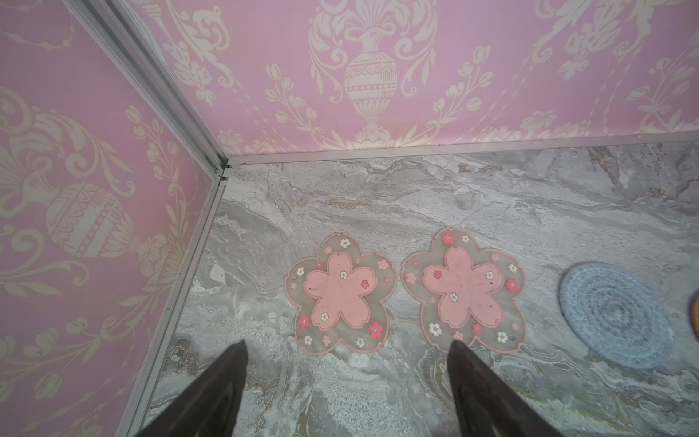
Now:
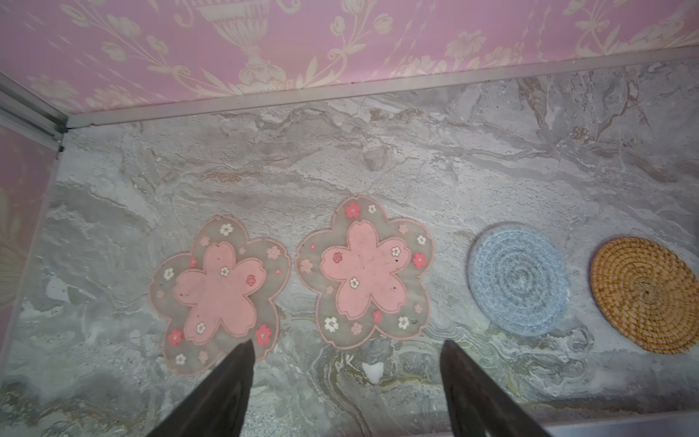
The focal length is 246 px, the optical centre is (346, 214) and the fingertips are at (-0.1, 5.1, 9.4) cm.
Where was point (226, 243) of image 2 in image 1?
[345, 253]
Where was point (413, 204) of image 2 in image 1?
[502, 239]
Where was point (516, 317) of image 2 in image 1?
[617, 347]
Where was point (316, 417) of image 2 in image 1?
[424, 411]
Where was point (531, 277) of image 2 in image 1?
[627, 312]
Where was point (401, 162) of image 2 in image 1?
[488, 205]
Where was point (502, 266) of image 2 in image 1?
[595, 299]
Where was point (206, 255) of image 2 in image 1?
[329, 261]
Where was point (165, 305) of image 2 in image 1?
[296, 295]
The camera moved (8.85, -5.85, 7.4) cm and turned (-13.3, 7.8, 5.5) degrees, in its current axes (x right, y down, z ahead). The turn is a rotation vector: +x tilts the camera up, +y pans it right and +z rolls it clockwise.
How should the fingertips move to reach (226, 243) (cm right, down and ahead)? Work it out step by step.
Same point in image 1: (345, 253)
Lens distortion: small
With the camera's turn undone = (345, 253) rotated by (13.3, -7.8, -5.5) degrees = (312, 197)
Parallax in x = 312 - 226 = 86 px
Pixels from centre = 312 - 346 = -34 px
Depth = (focal length * move right - pixels from centre * move ahead) / parallax = (246 * 8.85 - (-34) * 7.4) / 86 = (2177.1 - (-251.6)) / 86 = 2428.7 / 86 = 28.2 cm
Right of the camera: about -13.9 cm
Down from the camera: about 3.1 cm
Offset = (right, down, depth) - fingertips = (-13.9, 3.1, 28.2) - (-0.1, 5.1, 9.4) = (-13.8, -2.0, 18.8) cm
If I closed now, would that point be between the fingertips? no
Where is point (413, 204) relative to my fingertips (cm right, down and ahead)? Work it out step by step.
Same point in image 1: (502, 239)
Lens distortion: small
With the camera's turn undone = (502, 239) rotated by (13.3, -7.8, -5.5) degrees = (459, 169)
Parallax in x = 459 - 413 = 46 px
Pixels from centre = 459 - 346 = 113 px
Depth = (focal length * move right - pixels from centre * move ahead) / parallax = (246 * 8.85 - 113 * 7.4) / 46 = (2177.1 - 836.2) / 46 = 1340.9 / 46 = 29.2 cm
Right of the camera = (x - centre x) * depth / focal length = (413 - 346) * 29.2 / 246 = 8.0 cm
Down from the camera = (y - centre y) * depth / focal length = (204 - 214) * 29.2 / 246 = -1.2 cm
Offset = (right, down, depth) - fingertips = (8.0, -1.2, 29.2) - (-0.1, 5.1, 9.4) = (8.1, -6.3, 19.8) cm
If I closed now, would that point be between the fingertips? no
